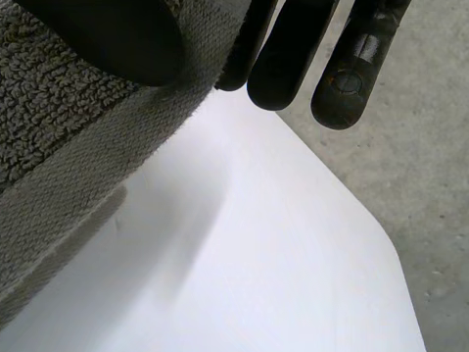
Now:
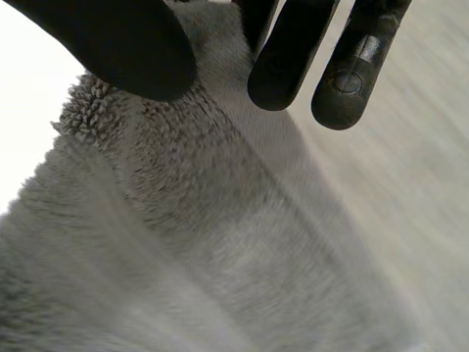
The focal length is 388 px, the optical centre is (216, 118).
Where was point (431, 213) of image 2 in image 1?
[451, 43]
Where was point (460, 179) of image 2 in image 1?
out of view
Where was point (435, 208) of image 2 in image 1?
[455, 37]
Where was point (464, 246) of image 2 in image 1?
out of view
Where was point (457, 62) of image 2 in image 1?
out of view
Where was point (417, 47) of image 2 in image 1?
out of view
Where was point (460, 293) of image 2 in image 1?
out of view
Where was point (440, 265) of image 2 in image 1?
[459, 101]
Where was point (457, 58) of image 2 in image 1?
out of view
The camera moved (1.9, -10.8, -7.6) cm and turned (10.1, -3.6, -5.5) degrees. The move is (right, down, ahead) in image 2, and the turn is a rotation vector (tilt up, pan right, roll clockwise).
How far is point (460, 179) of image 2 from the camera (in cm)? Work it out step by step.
Same point in image 1: out of view, so can't triangulate
Depth by eye: about 49.5 cm
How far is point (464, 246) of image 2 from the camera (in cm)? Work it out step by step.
Same point in image 1: out of view, so can't triangulate
Depth by eye: about 49.9 cm
